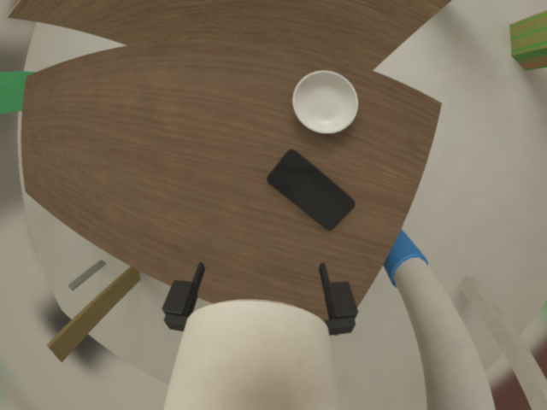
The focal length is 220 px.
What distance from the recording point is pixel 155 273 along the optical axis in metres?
0.497

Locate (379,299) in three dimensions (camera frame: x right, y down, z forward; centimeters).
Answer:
(79.7, 70.7, 137.1)

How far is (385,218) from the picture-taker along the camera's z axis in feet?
1.177

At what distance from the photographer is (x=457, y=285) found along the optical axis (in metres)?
1.241

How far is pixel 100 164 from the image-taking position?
420 mm

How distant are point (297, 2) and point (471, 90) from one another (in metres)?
1.245

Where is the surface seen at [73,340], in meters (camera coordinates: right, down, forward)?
(-1.391, 0.944, 0.815)

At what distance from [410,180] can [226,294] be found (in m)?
0.463

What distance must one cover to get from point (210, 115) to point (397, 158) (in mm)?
335

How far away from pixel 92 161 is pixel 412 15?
36.48 inches

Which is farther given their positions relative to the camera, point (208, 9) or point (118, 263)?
point (118, 263)

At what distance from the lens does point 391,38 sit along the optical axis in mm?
483

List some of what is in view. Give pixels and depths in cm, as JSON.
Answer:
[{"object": "phone", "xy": [310, 190], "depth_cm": 35.6}, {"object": "bowl", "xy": [325, 102], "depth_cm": 31.0}]

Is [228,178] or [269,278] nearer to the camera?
[228,178]

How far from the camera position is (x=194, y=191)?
400 mm

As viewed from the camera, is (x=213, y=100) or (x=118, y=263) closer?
(x=213, y=100)

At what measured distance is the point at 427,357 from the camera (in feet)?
0.554

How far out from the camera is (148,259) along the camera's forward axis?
48.4 centimetres
